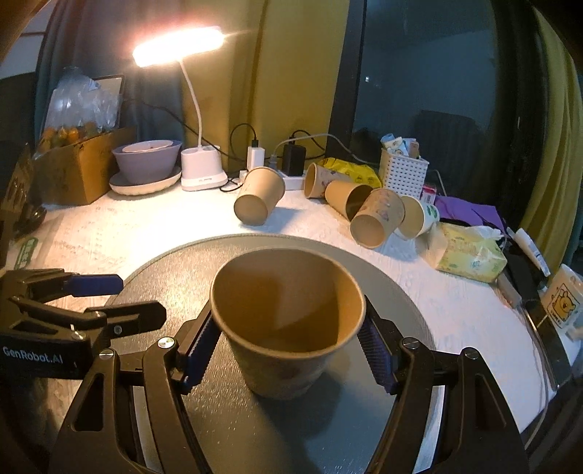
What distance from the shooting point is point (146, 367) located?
0.053 metres

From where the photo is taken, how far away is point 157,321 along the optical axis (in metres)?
0.115

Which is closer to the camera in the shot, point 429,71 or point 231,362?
point 231,362

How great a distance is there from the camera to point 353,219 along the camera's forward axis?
30.2 centimetres

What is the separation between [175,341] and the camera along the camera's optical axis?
0.071m

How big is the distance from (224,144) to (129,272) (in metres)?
0.363

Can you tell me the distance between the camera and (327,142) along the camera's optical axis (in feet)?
1.681

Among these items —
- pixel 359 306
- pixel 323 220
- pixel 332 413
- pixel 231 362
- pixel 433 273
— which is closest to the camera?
pixel 359 306

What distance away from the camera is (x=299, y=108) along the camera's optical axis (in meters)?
0.440

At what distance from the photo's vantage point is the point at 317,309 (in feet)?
0.435

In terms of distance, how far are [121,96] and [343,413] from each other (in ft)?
2.373

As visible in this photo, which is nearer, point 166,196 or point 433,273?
point 433,273

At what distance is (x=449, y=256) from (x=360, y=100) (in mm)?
459

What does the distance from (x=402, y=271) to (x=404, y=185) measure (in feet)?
0.868

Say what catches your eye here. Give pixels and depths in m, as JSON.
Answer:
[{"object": "tan paper cup", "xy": [288, 324], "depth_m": 0.147}, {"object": "grey round mat", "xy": [394, 291], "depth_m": 0.227}]

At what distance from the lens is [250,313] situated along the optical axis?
13.3cm

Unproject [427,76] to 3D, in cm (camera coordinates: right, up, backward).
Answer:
(45.0, 52.3, -47.7)

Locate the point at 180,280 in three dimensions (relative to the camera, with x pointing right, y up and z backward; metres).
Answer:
(-0.112, -0.043, -0.212)
